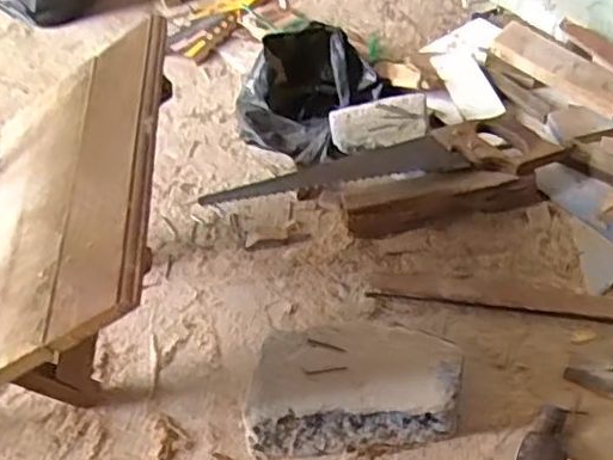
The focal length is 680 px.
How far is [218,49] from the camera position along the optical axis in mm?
1126

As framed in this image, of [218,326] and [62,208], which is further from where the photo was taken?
[218,326]

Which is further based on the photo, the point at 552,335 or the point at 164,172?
the point at 164,172

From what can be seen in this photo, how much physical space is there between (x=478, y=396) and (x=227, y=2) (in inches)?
30.67

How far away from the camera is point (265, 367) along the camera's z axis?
66.5 centimetres

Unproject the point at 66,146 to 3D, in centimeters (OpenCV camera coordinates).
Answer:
(-20.8, -6.9, 68.6)

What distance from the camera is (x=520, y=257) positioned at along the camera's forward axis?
0.794 meters

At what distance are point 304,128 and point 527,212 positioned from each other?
0.307m

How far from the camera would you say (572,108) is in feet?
3.014

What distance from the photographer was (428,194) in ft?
2.720

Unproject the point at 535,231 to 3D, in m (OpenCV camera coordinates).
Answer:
(0.284, 0.000, 0.816)

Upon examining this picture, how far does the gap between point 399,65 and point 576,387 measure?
0.522 m

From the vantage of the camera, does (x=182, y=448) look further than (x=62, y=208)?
Yes

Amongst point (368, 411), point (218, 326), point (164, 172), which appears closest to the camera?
point (368, 411)

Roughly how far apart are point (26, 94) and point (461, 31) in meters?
0.644

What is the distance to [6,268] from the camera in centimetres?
61.9

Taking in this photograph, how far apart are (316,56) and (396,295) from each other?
369 millimetres

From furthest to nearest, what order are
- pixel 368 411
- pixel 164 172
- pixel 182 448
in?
pixel 164 172
pixel 182 448
pixel 368 411

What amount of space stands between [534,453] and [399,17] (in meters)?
0.765

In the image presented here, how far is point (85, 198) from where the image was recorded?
1.994 feet

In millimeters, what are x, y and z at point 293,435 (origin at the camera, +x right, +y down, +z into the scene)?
(-12, 199, 652)

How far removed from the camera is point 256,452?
66.7 centimetres

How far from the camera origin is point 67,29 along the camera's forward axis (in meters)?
1.204
